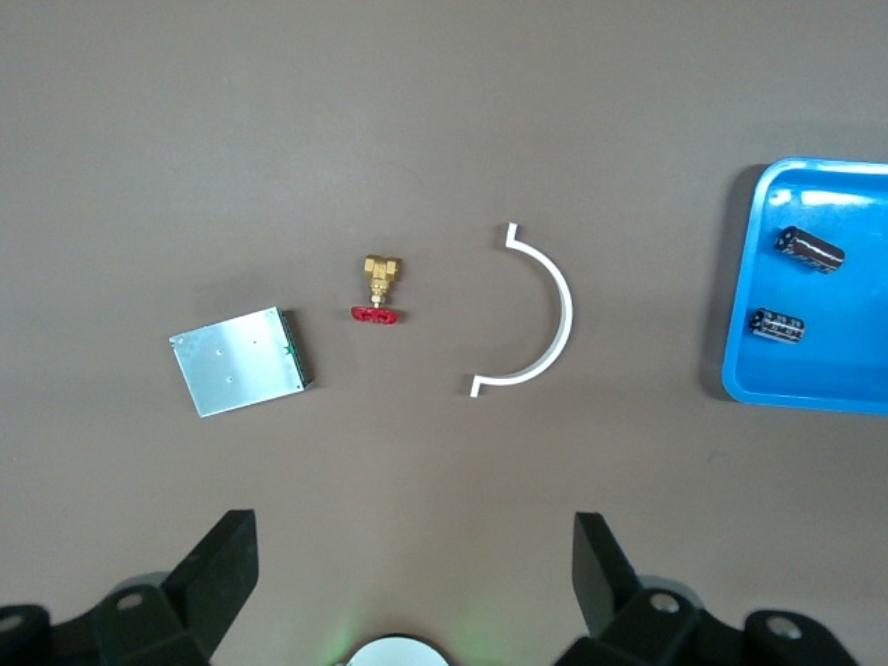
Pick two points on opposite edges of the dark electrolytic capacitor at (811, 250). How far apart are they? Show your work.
Actual size ≈ 6.9 cm
Endpoints: (779, 234), (840, 265)
Size in pixels = √((840 - 779)² + (265 - 234)²) = 68 px
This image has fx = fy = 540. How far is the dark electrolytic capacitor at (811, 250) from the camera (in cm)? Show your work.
Distance from the camera = focal length × actual size / size in pixels = 540 × 6.9 / 68 = 54.8 cm
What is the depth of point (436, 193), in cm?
59.0
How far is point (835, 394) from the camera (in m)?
0.60
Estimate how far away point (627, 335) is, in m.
0.61
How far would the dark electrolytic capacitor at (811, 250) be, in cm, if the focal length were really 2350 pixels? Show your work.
Distance from the camera = focal length × actual size / size in pixels = 2350 × 6.9 / 68 = 238.5 cm
